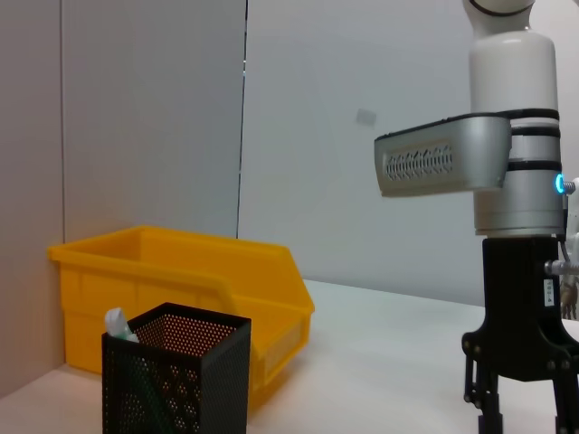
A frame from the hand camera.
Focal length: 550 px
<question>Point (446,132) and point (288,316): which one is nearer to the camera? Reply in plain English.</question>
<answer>Point (446,132) is closer.</answer>
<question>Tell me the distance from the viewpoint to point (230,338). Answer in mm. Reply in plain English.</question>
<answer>About 354 millimeters from the camera.</answer>
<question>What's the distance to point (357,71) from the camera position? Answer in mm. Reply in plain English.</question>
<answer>820 millimeters.</answer>
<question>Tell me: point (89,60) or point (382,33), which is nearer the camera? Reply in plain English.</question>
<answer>Looks like point (89,60).</answer>
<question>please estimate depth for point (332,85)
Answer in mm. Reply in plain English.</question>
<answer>Somewhere near 833 millimeters.</answer>
